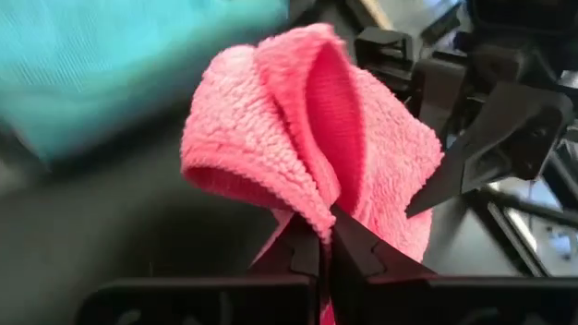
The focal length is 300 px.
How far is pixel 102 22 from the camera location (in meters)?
0.176

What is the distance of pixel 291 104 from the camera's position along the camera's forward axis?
9.8 cm

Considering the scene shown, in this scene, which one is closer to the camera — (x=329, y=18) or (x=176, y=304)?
(x=176, y=304)

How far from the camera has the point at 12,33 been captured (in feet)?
0.497

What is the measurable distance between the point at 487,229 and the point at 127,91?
1.832 ft

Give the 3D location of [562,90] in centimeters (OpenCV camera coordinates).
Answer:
(14.1, -3.7, 15.1)

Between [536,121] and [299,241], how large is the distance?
14.2 cm

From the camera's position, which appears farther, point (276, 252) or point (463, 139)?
point (463, 139)

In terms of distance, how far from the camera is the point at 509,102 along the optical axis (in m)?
0.142

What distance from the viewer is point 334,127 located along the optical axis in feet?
0.363

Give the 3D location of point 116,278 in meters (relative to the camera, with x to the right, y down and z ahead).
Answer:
(-0.098, 0.066, 0.169)

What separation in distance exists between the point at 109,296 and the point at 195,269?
0.574ft

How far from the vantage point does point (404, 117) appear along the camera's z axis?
0.142 m

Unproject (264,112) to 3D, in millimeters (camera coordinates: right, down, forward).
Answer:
(-8, -16, 97)

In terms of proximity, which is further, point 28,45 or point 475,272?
point 475,272

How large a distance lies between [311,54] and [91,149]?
161 millimetres

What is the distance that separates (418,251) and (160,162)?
6.93 inches

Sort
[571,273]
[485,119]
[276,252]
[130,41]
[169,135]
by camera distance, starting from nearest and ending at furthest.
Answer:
[276,252] → [485,119] → [130,41] → [169,135] → [571,273]

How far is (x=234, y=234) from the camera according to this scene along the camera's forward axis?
0.223 m

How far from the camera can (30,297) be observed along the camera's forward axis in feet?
0.477

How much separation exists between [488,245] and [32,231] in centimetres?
56.8

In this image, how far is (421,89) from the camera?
178 millimetres

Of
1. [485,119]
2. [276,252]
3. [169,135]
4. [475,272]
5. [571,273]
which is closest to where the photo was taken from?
[276,252]
